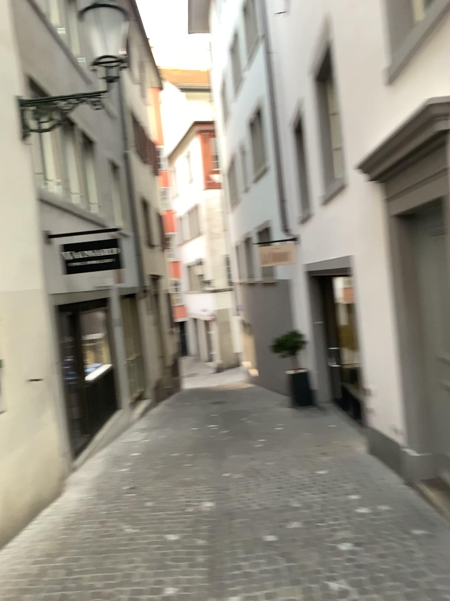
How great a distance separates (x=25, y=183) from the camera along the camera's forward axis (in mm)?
4867

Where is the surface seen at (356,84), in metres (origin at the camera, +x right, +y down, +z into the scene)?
(1.20, -1.97, 4.62)

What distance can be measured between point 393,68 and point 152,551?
4011 mm

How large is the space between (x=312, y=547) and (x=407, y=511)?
91 cm

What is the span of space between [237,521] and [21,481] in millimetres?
1842

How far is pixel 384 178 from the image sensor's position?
171 inches

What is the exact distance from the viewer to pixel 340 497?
14.2 ft

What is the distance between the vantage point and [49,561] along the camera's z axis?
3.59m

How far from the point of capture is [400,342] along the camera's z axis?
173 inches

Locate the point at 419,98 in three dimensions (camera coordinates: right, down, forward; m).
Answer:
(1.29, -1.33, 3.34)

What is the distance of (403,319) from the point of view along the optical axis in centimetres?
438

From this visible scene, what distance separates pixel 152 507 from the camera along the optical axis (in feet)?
14.9

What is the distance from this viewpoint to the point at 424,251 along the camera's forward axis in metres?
4.16

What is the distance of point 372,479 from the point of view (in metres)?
4.73

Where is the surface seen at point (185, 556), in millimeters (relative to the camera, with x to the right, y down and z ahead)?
(-288, 1816, 3547)
